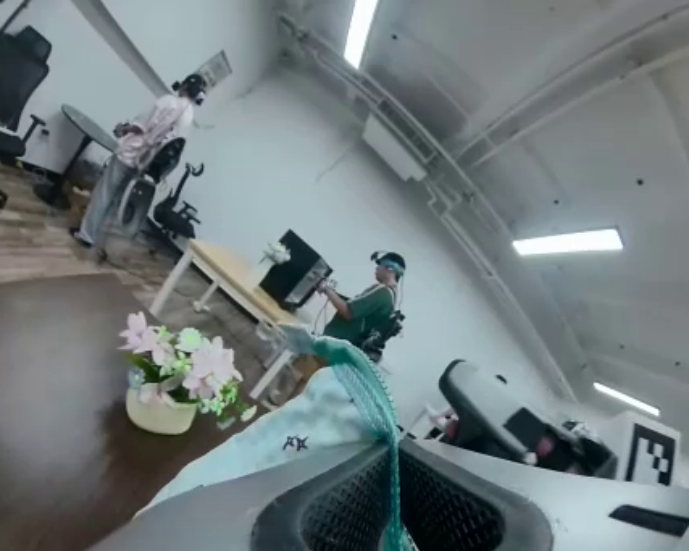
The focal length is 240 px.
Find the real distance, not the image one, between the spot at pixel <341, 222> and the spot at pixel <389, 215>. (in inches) ~27.2 in
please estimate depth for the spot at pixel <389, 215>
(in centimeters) ~346.6 cm
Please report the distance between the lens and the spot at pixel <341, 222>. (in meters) ~3.405 m
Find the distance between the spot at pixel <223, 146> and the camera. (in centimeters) ~322.2 cm
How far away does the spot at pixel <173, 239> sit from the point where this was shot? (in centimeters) ~321.4 cm
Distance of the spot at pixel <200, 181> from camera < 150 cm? no
